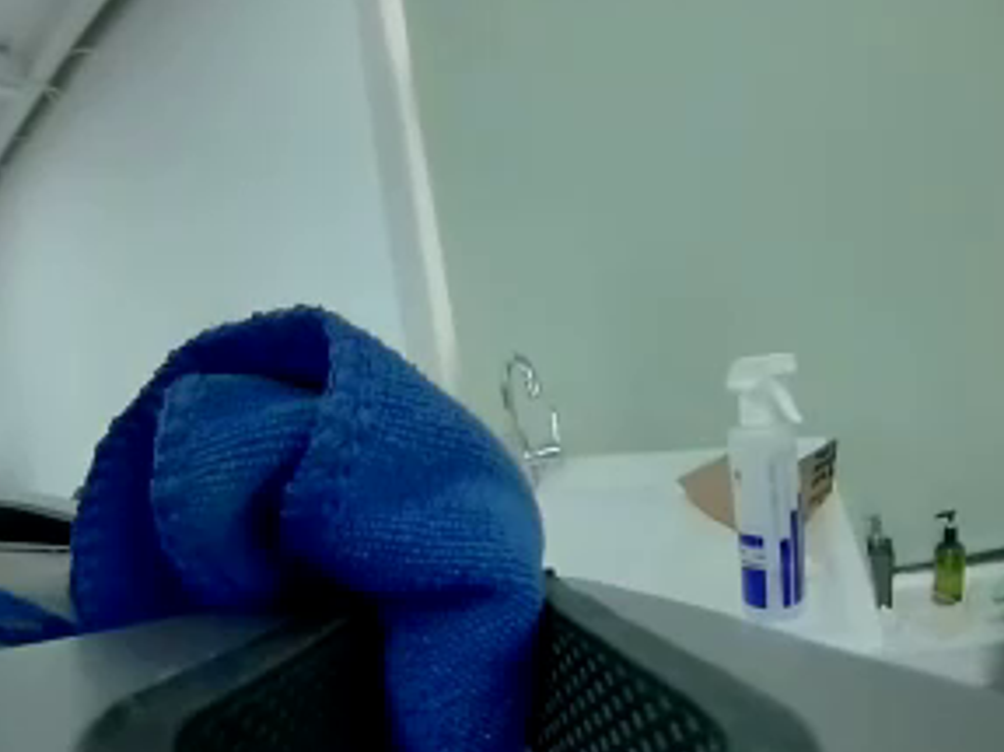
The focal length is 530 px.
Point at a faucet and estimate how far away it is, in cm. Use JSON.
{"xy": [519, 376], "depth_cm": 94.8}
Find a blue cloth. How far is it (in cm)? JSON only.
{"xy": [288, 466], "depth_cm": 8.0}
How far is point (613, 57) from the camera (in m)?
1.100
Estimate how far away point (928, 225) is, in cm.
82.1
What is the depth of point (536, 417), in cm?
96.9
